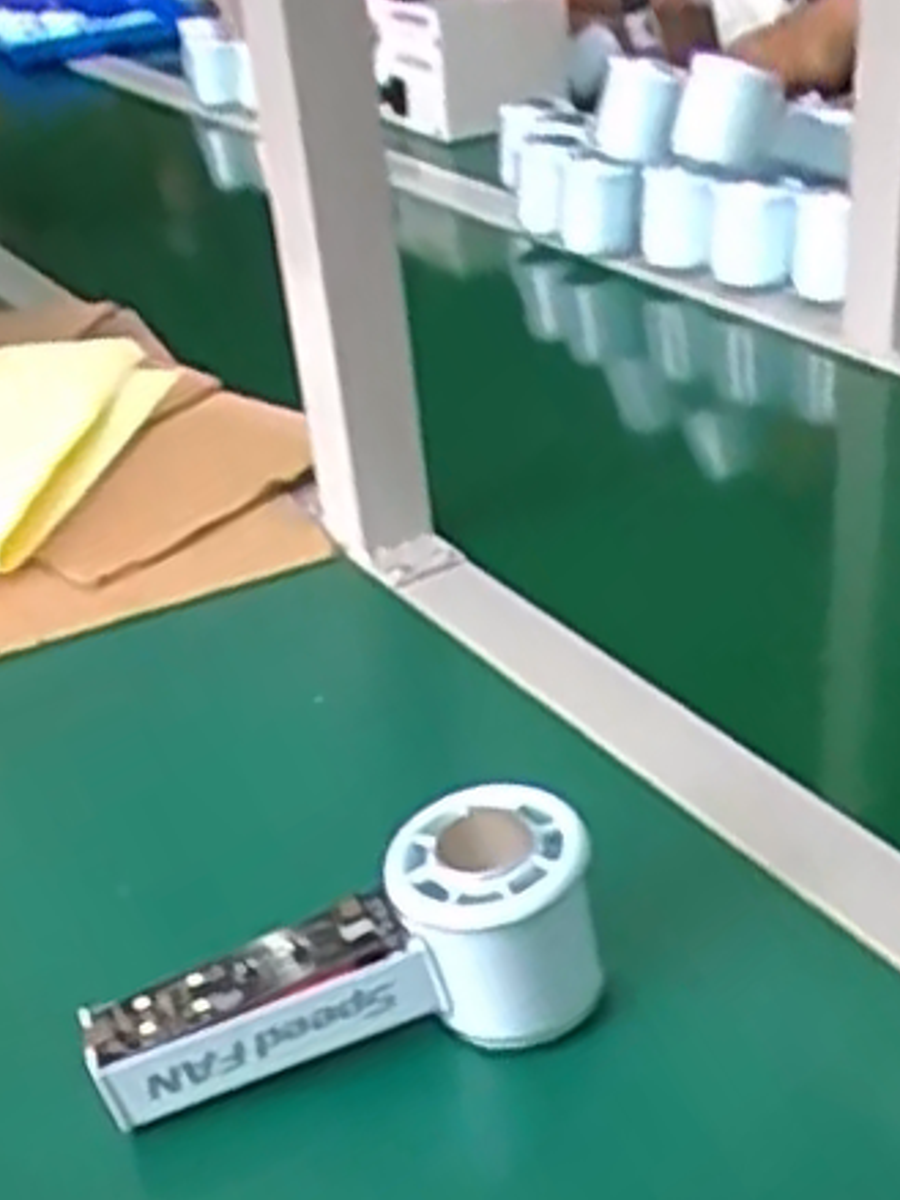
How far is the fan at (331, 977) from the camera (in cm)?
44.7
